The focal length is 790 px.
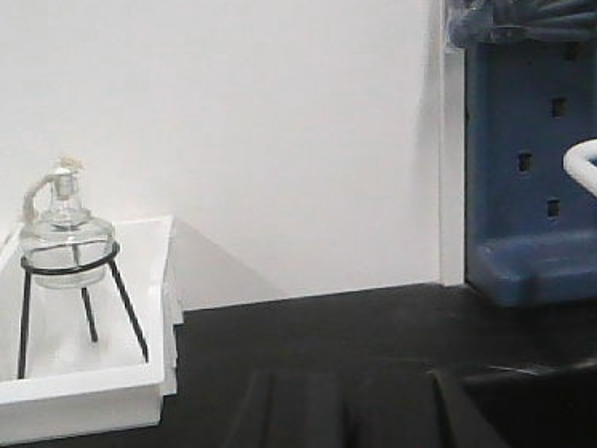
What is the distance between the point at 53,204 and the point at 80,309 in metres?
0.145

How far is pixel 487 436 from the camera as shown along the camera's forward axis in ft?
0.316

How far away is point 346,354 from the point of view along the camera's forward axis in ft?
2.496

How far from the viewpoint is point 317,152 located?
0.832m

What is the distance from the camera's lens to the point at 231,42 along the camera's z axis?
0.786 meters

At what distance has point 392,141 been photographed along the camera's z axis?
0.835 m

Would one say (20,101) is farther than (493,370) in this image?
Yes

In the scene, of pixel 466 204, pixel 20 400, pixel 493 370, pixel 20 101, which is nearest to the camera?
pixel 20 400

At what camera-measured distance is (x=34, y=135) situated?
0.798 meters

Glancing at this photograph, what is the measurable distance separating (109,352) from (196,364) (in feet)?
0.317

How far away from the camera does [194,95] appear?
31.46 inches

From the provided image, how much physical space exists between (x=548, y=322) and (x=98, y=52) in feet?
1.675

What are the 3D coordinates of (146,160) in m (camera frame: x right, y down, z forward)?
(-0.153, -0.064, 0.817)

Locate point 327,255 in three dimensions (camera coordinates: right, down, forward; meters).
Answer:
(0.032, 0.035, 0.872)

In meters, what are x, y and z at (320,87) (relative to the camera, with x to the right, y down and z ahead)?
(0.023, -0.139, 0.809)

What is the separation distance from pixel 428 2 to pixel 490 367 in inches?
14.34

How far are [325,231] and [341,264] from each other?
0.145 ft

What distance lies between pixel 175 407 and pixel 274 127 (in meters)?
0.295

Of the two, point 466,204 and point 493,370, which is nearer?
point 493,370

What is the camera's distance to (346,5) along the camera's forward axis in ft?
2.577

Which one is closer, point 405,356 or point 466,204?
point 405,356

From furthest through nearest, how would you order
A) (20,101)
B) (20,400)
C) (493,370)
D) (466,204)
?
1. (466,204)
2. (20,101)
3. (493,370)
4. (20,400)

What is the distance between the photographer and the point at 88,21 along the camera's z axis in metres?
0.766
